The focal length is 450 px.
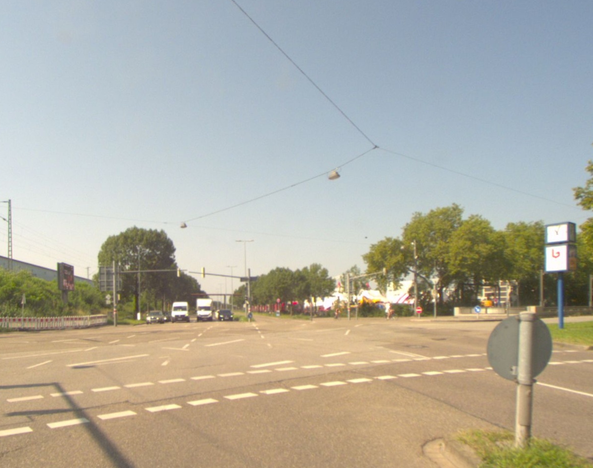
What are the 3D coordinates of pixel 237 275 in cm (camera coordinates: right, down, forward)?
(-723, 491, 5223)

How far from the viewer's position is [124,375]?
32.3 feet

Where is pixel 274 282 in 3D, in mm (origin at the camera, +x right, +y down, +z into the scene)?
(-4324, 8471, 77286)

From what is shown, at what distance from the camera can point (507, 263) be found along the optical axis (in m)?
85.8

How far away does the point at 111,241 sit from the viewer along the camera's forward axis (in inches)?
2303

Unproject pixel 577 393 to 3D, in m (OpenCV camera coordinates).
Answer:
(5.11, 3.03, 9.03)

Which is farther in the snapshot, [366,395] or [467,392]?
[467,392]

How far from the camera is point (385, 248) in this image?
73.6 meters

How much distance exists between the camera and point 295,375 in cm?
1015

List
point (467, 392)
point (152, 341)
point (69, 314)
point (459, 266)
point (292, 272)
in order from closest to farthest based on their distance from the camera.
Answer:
1. point (467, 392)
2. point (152, 341)
3. point (69, 314)
4. point (459, 266)
5. point (292, 272)

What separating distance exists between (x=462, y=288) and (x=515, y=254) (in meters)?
9.39

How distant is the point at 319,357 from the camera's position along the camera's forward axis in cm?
1381

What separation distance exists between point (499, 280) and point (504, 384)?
289 feet

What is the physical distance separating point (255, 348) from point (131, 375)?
22.2 ft

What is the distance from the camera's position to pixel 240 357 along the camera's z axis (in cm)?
1377

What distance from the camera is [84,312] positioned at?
42.4m

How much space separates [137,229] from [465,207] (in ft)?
164

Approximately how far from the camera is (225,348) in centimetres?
1582

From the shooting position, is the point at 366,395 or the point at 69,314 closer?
the point at 366,395

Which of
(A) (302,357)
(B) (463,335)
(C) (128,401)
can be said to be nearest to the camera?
(C) (128,401)

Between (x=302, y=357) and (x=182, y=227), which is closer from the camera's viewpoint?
(x=302, y=357)

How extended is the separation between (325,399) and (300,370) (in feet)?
10.7

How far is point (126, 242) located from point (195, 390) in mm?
54040
